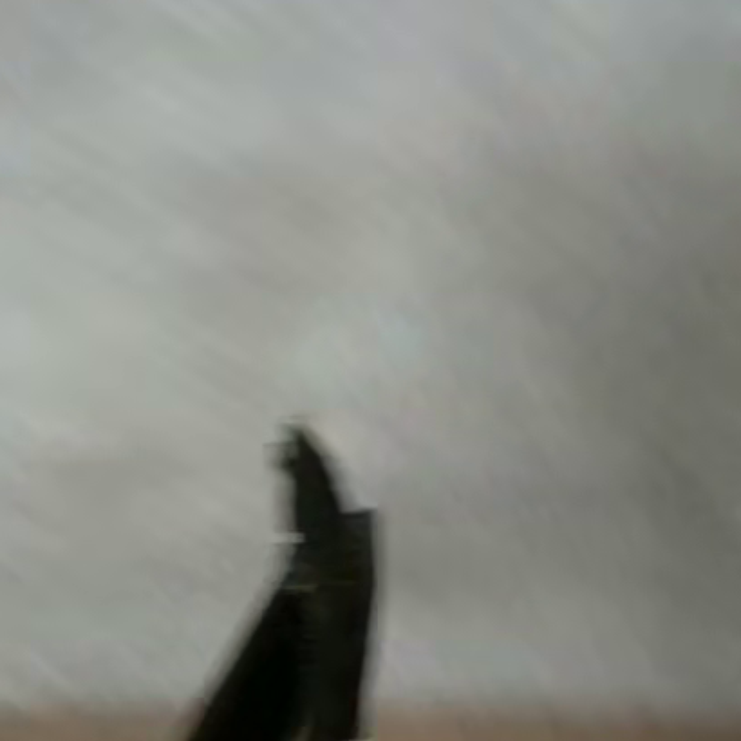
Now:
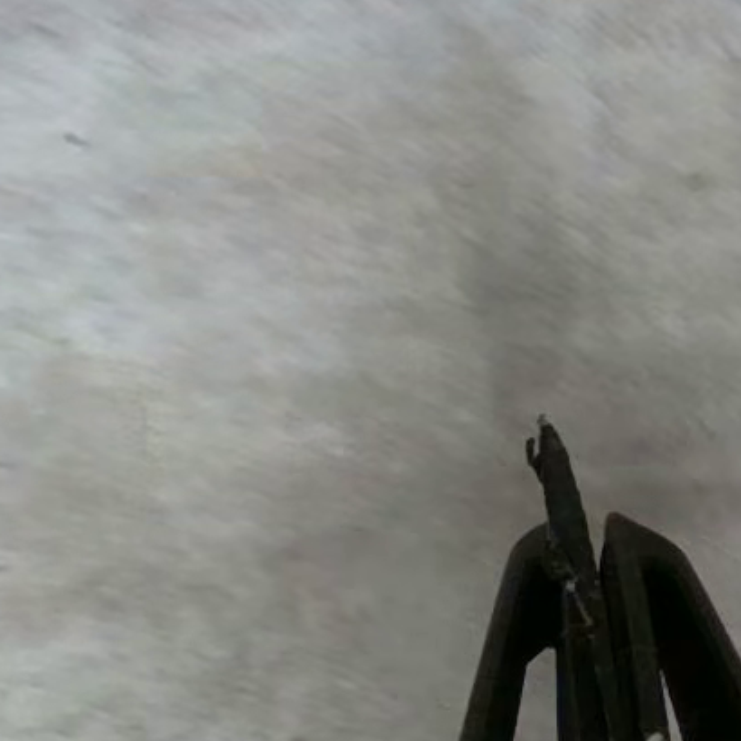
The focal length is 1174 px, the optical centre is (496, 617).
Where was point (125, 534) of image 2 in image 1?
[538, 208]
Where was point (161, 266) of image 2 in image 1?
out of view
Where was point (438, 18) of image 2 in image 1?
out of view
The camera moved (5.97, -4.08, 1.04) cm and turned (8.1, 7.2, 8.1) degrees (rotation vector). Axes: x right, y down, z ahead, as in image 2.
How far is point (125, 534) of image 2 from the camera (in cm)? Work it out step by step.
In image 1: (538, 208)
Lens distortion: small
With the camera's turn undone = (538, 208) rotated by (-8.1, -7.2, -8.1) degrees = (347, 393)
Disparity in x = 347 - 125 = 222 px
Pixels from centre = 347 - 496 = -149 px
Depth = (focal length * move right - pixels from centre * move ahead) / disparity = (1174 * 5.97 - (-149) * 1.04) / 222 = (7008.78 - (-154.96)) / 222 = 7163.74 / 222 = 32.3 cm
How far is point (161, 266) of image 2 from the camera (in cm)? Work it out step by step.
In image 1: out of view, so can't triangulate
Depth by eye ≈ 28.6 cm
